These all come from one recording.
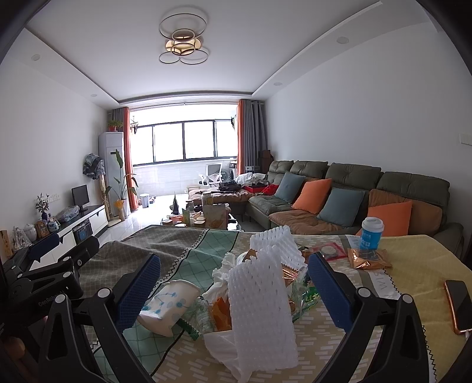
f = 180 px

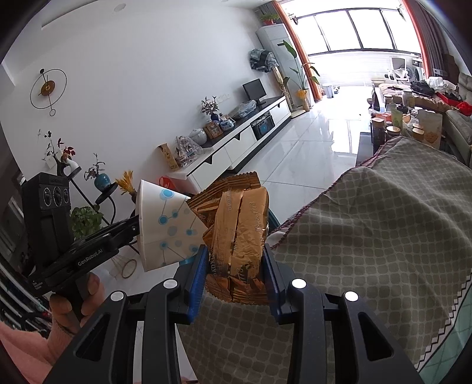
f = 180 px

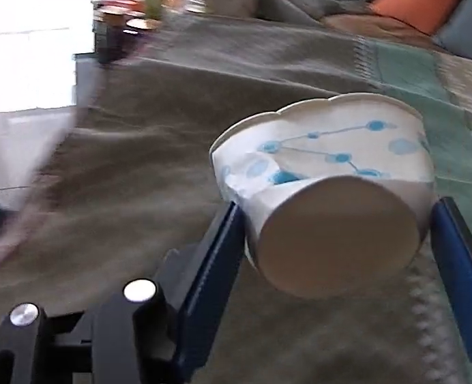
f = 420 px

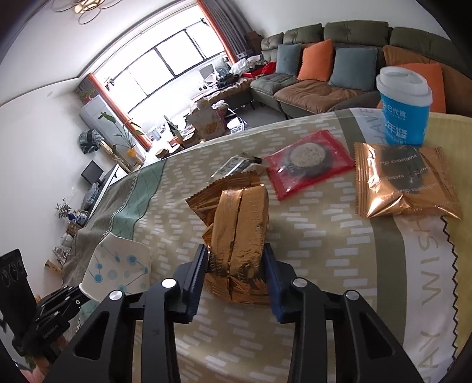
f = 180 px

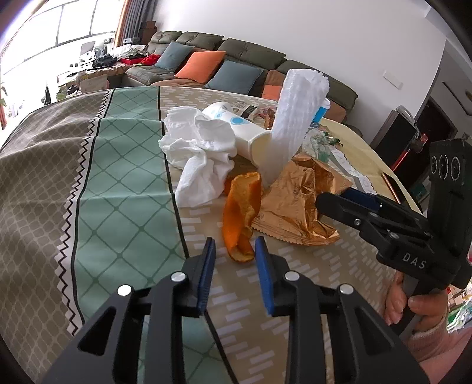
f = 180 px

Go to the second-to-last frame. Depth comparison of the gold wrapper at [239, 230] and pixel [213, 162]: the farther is pixel [213, 162].
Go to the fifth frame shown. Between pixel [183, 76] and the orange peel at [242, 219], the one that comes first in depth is the orange peel at [242, 219].
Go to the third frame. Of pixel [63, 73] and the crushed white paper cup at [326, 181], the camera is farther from pixel [63, 73].
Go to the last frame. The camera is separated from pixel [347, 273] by 0.140 metres.
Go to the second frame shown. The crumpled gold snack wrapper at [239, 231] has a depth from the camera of 0.119 metres.
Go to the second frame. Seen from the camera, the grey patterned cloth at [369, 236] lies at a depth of 0.146 metres.
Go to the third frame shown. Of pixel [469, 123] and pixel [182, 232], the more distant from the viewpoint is pixel [469, 123].
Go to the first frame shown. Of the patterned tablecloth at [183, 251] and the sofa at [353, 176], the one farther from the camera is the sofa.
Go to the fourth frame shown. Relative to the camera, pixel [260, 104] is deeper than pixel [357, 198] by 1.903 metres.
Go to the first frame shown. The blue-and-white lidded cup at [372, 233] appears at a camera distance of 0.318 metres.
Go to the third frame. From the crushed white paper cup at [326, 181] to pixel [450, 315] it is 0.130 metres.
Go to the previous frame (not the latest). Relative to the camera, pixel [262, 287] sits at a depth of 0.102 metres.
